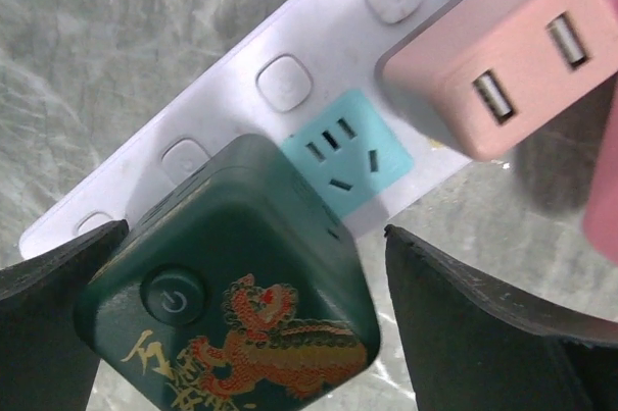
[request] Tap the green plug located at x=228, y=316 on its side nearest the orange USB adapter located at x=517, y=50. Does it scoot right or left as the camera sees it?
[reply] left
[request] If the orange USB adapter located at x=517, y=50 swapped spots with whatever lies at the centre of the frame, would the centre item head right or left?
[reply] right
